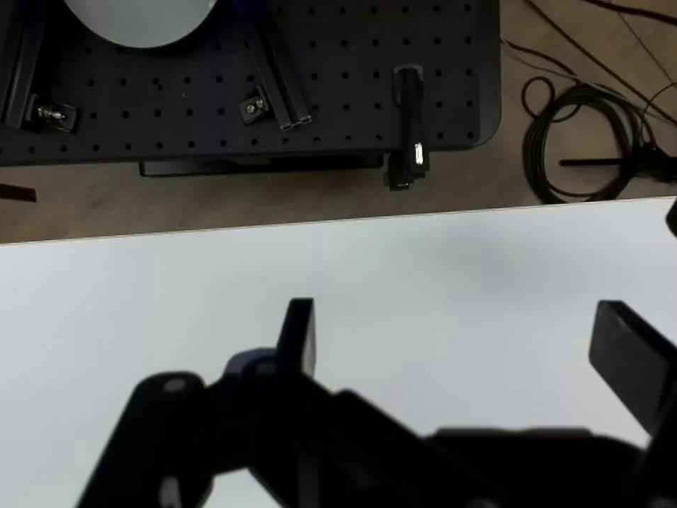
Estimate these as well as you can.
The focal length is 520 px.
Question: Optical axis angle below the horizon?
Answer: 86°

